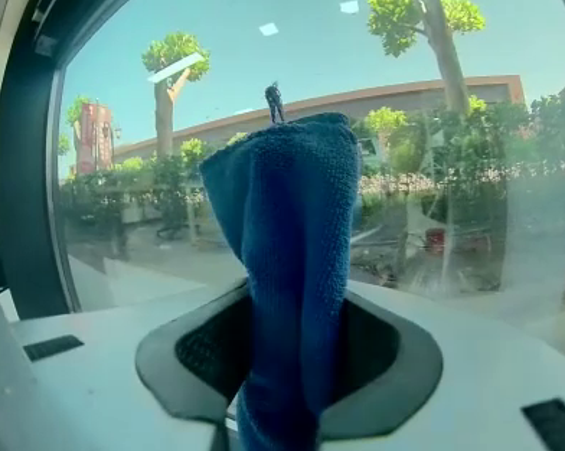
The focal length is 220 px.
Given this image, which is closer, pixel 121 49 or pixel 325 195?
pixel 325 195

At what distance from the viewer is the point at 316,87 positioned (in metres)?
0.181

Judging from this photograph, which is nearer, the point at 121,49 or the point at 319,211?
the point at 319,211

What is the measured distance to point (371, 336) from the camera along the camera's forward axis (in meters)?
0.073

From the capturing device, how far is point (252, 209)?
0.281 ft

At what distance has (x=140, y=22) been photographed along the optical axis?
0.642 ft

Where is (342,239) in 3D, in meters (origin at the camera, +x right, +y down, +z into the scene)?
(0.021, 0.006, 0.078)

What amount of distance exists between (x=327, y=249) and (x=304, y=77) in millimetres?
186

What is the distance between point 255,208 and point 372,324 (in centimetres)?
6.0

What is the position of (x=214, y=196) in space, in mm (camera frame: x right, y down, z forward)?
(-33, -13, 102)

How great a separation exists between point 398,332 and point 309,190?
5.6 centimetres

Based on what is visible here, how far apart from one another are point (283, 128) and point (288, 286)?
6.2 cm

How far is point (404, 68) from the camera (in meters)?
0.152

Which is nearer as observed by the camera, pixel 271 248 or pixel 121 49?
pixel 271 248

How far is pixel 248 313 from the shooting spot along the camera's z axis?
90 mm

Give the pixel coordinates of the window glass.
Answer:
(464,69)

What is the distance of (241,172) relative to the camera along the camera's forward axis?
0.090 m

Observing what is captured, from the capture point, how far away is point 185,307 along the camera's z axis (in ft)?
0.251
